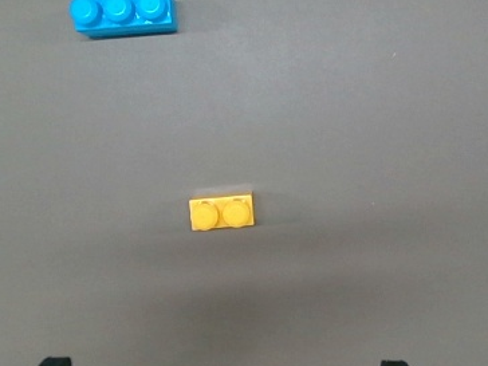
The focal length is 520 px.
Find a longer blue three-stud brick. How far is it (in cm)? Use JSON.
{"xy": [118, 14], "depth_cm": 48.7}
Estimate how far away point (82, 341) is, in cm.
56.7
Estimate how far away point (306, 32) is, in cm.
53.4
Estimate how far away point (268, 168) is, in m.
0.548
